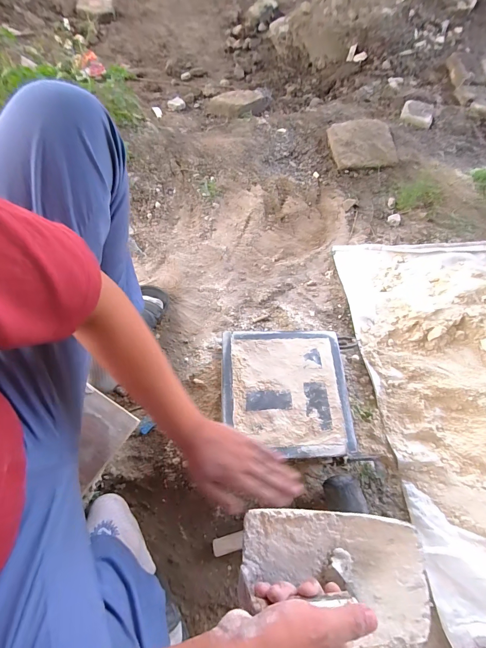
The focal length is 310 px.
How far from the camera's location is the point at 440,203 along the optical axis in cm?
95.8

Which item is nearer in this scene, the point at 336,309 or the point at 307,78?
the point at 336,309

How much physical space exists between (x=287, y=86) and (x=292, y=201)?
1135mm

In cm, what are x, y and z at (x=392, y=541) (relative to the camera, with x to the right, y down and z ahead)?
(18.2, 26.4, 37.5)

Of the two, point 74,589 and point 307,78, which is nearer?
point 74,589

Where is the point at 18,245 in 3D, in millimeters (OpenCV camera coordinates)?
(-158, -55, 217)

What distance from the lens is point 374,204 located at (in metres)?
0.98

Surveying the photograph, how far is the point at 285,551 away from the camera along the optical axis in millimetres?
357

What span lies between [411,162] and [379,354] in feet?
2.27

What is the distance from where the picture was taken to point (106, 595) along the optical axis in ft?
1.32

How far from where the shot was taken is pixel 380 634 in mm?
356

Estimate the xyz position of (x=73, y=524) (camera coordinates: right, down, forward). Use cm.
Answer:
(-21.4, 25.2, 38.9)

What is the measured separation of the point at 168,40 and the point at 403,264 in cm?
193.4

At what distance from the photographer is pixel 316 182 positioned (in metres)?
0.99

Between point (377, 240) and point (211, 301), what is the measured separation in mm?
522

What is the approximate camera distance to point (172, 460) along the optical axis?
0.63m

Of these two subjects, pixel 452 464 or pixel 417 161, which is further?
pixel 417 161

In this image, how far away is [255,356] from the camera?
622 millimetres

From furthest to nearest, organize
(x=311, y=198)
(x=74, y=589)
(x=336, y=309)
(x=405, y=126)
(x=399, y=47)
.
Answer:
(x=399, y=47) → (x=405, y=126) → (x=311, y=198) → (x=336, y=309) → (x=74, y=589)

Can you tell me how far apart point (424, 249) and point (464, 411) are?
0.45 metres

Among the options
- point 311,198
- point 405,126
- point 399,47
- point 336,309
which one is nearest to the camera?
point 336,309

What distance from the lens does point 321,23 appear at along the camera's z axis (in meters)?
1.63

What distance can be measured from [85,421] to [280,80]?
2013 millimetres
